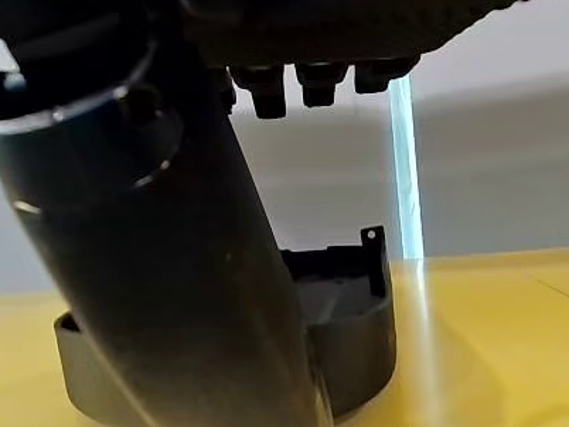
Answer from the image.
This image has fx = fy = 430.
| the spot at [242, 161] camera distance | 2.7 inches |
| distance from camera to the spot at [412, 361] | 8.0 inches |
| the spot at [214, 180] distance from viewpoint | 2.5 inches |
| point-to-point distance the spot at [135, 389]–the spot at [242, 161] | 1.7 inches |
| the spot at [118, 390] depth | 5.5 inches |
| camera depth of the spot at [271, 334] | 3.0 inches |
